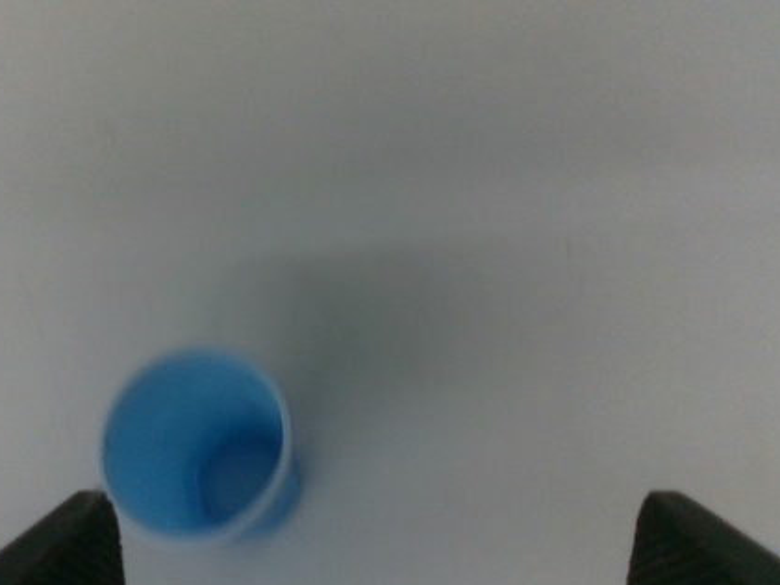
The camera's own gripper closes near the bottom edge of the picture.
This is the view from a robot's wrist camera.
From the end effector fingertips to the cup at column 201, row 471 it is 26.1 cm.
